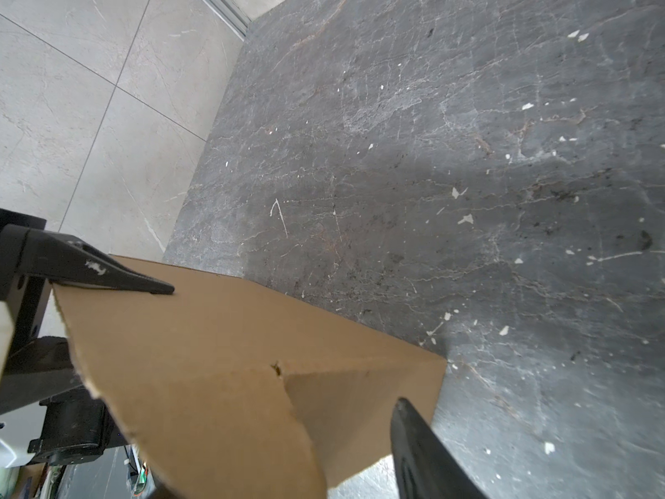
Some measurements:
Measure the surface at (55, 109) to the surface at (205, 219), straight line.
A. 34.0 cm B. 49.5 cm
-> A.
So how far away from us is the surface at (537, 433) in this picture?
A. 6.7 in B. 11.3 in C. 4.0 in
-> A.
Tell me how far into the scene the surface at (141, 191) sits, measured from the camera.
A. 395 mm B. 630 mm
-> B.
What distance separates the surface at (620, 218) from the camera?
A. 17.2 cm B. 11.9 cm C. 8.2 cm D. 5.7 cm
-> A.
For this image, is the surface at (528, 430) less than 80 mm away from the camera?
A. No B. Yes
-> A.
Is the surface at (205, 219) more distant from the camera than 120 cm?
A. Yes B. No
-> B.
